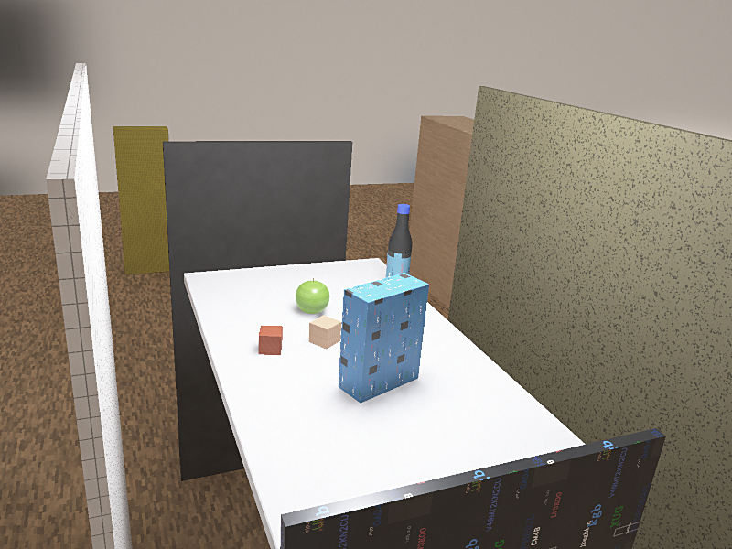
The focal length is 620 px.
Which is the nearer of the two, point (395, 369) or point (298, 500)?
point (298, 500)

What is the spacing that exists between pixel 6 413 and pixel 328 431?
2.049 metres

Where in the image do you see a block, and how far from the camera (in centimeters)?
(270, 339), 126.2 centimeters

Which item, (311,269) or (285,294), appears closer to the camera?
(285,294)

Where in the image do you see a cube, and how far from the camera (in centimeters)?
[325,331], 130.0 centimeters

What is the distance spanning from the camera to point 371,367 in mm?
1124

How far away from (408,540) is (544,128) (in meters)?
1.074

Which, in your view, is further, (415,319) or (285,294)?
(285,294)

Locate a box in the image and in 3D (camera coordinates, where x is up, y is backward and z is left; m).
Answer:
(382,335), at (-0.109, -1.113, -0.029)

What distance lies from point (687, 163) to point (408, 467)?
75.4cm

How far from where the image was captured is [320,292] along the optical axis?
143.1 cm

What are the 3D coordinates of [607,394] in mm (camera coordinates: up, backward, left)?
(-270, -1397, -541)

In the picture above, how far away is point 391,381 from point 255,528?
1159mm

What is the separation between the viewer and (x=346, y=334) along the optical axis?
3.699 feet

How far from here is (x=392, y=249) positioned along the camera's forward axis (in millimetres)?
1556

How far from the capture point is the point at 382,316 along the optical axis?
3.596ft

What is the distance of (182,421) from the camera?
2.142m

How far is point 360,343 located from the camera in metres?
1.101

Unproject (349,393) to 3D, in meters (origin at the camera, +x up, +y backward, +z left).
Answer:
(-0.222, -1.158, 0.031)

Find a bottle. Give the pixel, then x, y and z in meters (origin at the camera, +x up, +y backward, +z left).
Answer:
(400, 244), at (0.074, -1.545, -0.085)

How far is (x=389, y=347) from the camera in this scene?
1.138m
